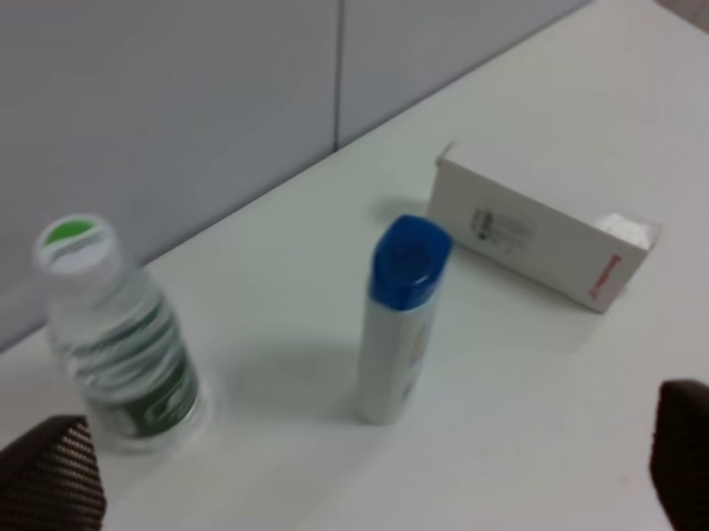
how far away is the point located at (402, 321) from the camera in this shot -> 30.7 centimetres
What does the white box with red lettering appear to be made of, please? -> Thin cardboard
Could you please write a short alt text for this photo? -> Two capped containers and a small box sit on a white surface beside a grey panel.
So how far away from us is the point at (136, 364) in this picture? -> 31.3 centimetres
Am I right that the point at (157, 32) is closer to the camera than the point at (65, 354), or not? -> no
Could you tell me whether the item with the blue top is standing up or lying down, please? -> Standing upright
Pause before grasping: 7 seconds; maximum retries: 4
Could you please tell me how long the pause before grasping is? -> The pause before grasping is 7 seconds.
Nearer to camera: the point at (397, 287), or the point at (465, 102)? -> the point at (397, 287)
